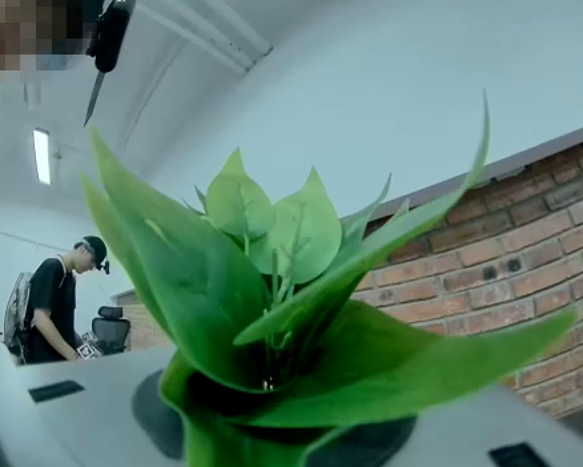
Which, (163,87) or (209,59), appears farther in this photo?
(163,87)

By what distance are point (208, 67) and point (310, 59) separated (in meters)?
1.084

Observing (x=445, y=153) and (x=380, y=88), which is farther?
(x=380, y=88)

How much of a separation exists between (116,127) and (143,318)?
2341 mm

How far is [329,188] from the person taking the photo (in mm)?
602

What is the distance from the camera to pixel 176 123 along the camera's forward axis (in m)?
1.778

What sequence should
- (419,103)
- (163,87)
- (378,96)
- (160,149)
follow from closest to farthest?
(419,103)
(378,96)
(163,87)
(160,149)

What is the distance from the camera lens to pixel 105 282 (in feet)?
8.261

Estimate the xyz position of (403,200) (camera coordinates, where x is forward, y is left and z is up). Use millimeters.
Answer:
(485, -292, 86)

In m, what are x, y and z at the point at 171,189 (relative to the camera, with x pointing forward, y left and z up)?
(1.459, 0.983, 0.362)

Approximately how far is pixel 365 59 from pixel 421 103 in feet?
1.194

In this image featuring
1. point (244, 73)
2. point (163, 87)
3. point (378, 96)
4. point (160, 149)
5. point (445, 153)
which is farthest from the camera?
point (160, 149)

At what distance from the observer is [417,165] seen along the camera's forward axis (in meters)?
0.457

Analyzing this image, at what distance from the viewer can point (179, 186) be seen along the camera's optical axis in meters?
1.361

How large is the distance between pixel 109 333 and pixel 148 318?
33.52 inches

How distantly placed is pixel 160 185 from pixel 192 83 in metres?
1.014

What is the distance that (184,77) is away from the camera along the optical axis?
1382mm

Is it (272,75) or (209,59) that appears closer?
(272,75)

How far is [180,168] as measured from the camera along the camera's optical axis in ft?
4.760

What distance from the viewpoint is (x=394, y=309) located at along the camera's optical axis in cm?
53.0

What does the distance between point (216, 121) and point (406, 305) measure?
1.525m

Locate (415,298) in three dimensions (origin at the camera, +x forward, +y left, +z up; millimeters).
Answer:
(504, -349, -181)

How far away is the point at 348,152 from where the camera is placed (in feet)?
1.943
